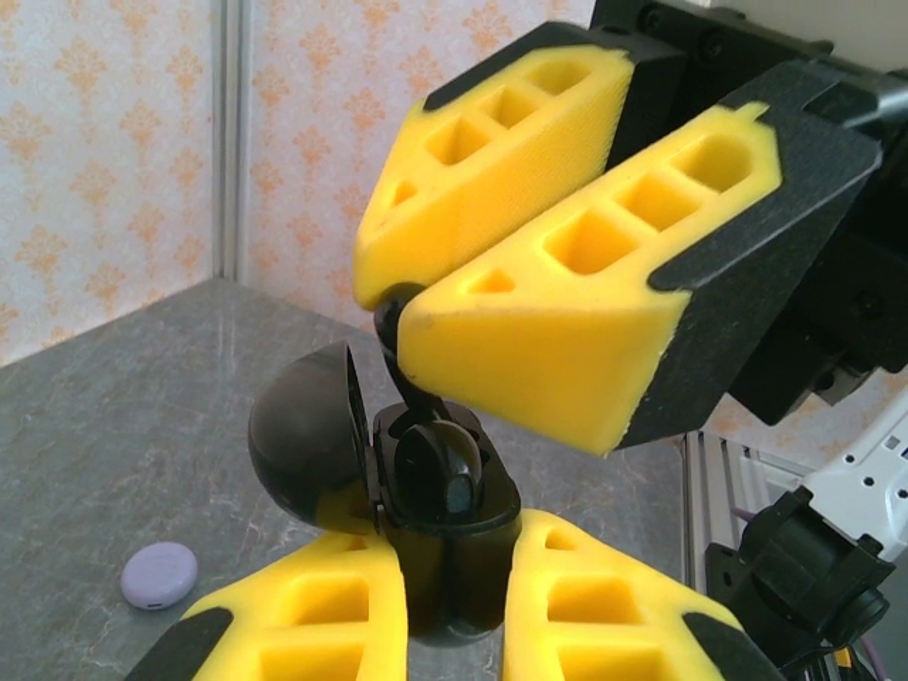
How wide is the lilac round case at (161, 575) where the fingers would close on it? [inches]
2.0 inches.
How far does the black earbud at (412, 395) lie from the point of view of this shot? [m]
0.099 metres.
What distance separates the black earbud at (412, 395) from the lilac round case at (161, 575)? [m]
0.385 metres.
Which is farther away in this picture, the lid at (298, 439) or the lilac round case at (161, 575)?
The lilac round case.
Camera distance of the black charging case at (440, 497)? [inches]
3.0 inches.
